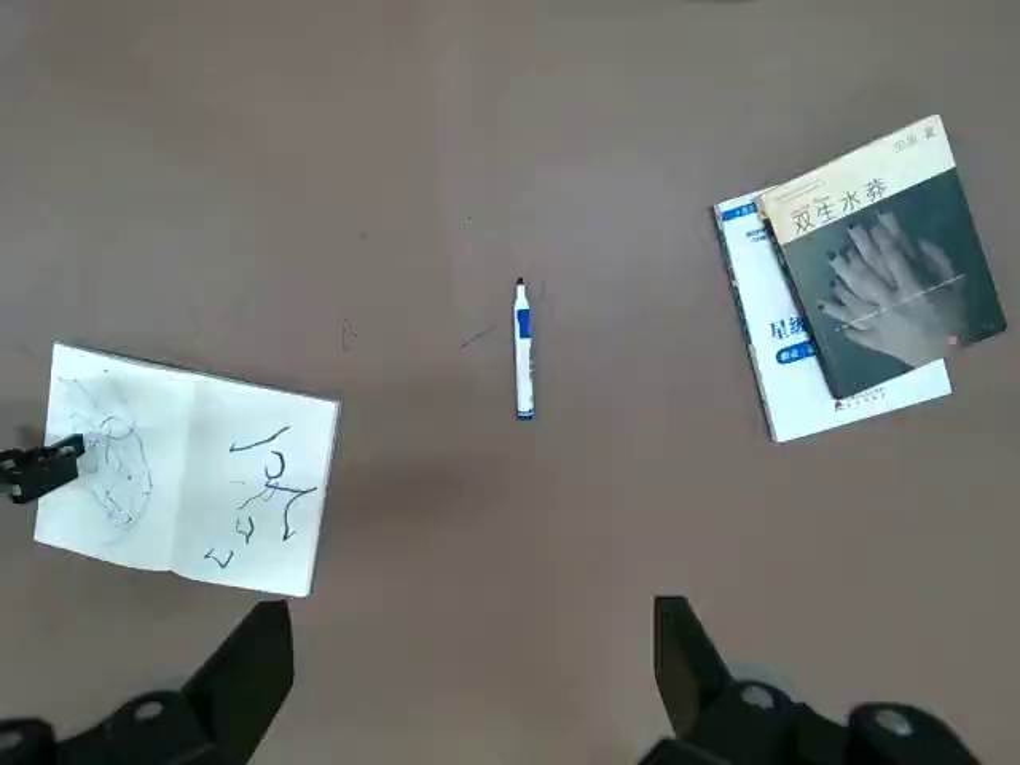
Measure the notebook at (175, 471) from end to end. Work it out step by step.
Real size ≈ 24.8 cm
Edges: (85, 453), (324, 501)
Size in the image = √((324 - 85)² + (501 - 453)²) = 244 px
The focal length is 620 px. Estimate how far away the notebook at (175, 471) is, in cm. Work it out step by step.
Distance from the camera = focal length · real size / size in the image = 620 · 24.8 / 244 = 63.0 cm
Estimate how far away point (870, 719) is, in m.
0.089
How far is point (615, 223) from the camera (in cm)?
58.7
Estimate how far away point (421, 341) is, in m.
0.608
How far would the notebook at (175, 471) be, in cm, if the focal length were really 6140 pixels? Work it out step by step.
Distance from the camera = focal length · real size / size in the image = 6140 · 24.8 / 244 = 624.1 cm
